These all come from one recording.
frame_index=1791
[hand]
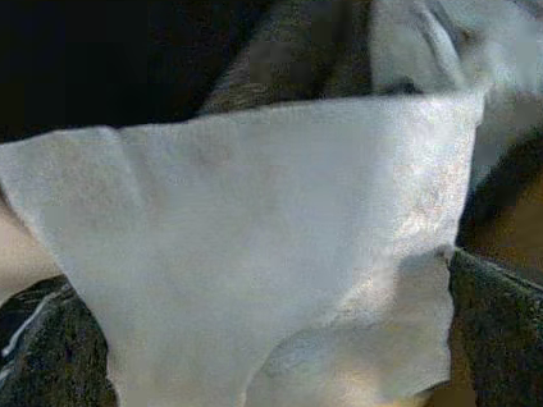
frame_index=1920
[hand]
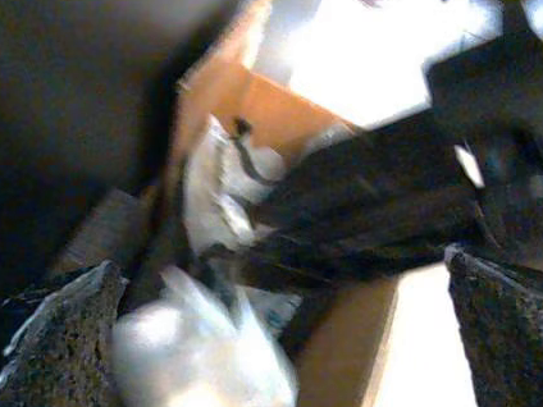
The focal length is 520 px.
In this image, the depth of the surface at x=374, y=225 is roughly 129 mm.
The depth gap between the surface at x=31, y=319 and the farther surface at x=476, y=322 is 26 mm.
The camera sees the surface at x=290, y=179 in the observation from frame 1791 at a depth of 93 mm.
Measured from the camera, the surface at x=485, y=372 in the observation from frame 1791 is 94 mm away.
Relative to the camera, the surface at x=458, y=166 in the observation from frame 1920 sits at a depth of 117 mm.
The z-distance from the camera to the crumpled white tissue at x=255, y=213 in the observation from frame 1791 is 91 mm.
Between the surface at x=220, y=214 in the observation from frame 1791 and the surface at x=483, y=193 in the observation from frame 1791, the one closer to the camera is the surface at x=220, y=214 in the observation from frame 1791.
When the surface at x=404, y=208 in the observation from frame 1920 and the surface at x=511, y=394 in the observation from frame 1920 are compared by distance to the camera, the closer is the surface at x=511, y=394 in the observation from frame 1920.
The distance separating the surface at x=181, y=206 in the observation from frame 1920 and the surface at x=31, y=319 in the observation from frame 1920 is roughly 274 mm.
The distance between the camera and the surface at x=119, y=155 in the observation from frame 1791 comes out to 82 mm.
